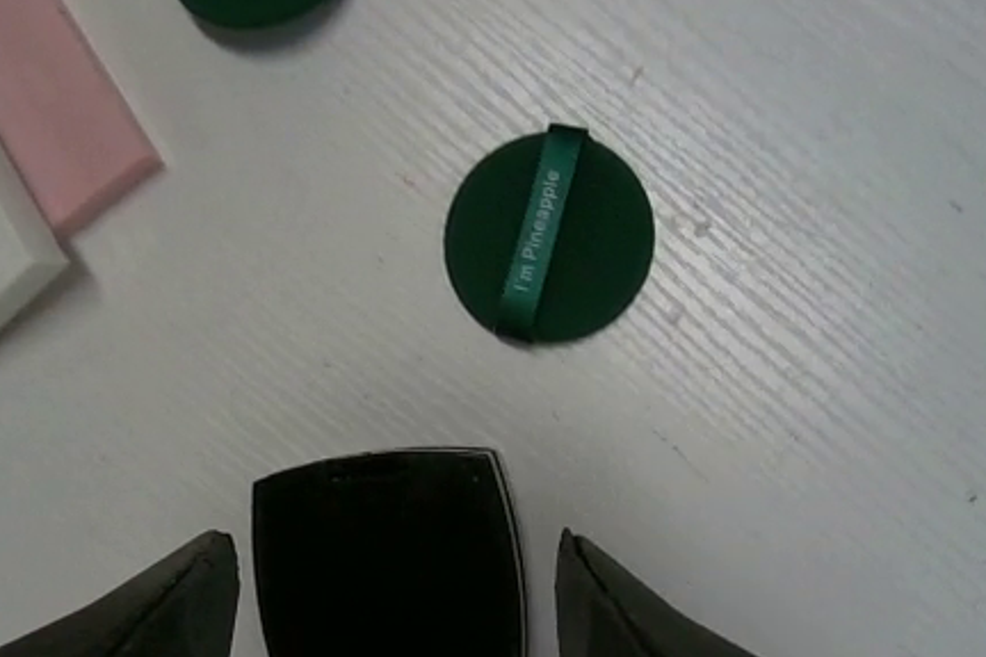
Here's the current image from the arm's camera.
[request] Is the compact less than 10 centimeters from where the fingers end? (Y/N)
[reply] Y
